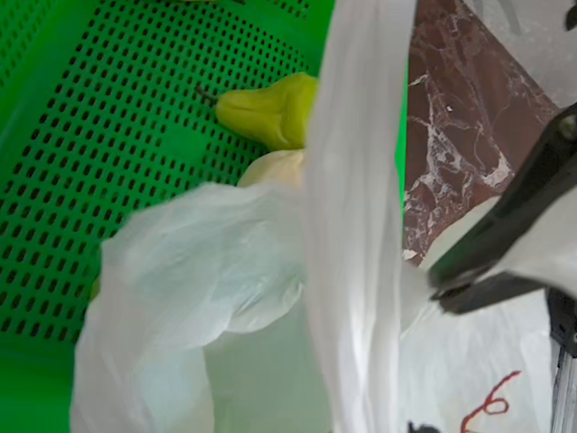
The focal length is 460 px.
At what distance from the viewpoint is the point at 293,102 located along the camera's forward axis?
34.0 cm

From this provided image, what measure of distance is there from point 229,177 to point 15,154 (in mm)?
128

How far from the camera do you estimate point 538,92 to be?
627 millimetres

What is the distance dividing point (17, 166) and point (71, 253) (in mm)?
61

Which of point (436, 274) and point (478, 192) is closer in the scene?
point (436, 274)

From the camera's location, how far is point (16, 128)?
1.062ft

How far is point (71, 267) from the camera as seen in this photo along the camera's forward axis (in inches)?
12.15

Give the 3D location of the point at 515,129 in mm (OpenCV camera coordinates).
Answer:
(305, -110, 570)

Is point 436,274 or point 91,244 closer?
point 436,274

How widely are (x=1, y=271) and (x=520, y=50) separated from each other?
2.337 feet

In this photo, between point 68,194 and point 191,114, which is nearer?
point 68,194

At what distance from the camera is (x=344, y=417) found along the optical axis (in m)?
0.08

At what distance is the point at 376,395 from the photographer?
8.2 centimetres

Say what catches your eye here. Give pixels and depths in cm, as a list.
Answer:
- green pear (275, 111): 34.9 cm

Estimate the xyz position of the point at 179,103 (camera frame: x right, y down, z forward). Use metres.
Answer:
(-0.078, -0.081, 0.373)

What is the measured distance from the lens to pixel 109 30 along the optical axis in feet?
1.23

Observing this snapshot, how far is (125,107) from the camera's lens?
355mm
